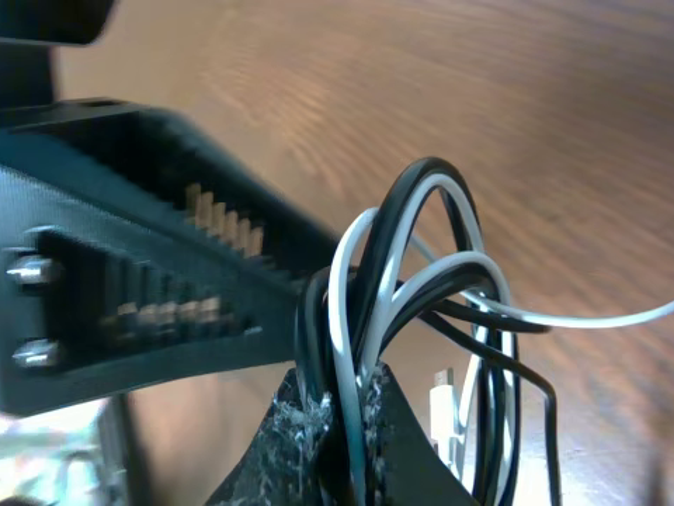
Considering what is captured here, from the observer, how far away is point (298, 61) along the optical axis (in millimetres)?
559

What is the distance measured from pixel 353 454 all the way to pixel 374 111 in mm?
397

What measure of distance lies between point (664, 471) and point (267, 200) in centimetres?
21.6

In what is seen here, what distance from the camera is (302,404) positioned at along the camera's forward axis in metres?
0.080

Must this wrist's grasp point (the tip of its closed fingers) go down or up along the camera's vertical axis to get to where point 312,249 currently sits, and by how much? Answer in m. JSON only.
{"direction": "up", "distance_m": 0.035}

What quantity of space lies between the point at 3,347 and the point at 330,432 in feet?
0.252

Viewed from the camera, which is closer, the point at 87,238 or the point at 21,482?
the point at 87,238

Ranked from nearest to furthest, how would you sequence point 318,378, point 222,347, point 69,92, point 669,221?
point 318,378
point 222,347
point 669,221
point 69,92

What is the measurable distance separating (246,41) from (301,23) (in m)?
0.140

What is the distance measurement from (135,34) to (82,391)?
0.767m

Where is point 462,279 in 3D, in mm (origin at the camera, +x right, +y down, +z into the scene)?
(32, 7, 118)

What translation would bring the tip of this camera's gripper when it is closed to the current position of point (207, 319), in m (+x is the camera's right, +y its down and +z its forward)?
(-0.028, -0.019, 0.012)

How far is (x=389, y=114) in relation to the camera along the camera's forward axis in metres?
0.411

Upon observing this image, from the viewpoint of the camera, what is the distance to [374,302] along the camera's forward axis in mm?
94

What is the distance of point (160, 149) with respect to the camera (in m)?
0.139

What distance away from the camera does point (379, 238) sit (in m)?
0.095

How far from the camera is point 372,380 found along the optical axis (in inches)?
3.40

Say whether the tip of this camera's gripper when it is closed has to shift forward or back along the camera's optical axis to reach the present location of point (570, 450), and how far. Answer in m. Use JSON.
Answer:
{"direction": "forward", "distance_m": 0.141}

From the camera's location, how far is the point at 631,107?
0.875 ft

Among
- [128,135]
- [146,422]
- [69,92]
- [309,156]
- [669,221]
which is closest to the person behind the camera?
[128,135]

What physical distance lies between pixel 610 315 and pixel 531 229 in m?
0.069

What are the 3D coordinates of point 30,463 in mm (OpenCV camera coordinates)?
(-705, 483, 1022)

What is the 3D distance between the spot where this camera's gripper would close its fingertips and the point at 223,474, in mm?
380

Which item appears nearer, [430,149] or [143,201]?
[143,201]

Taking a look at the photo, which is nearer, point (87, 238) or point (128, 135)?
point (87, 238)

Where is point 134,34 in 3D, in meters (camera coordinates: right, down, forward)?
(-0.325, -0.350, 0.715)

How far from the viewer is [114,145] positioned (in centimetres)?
13.0
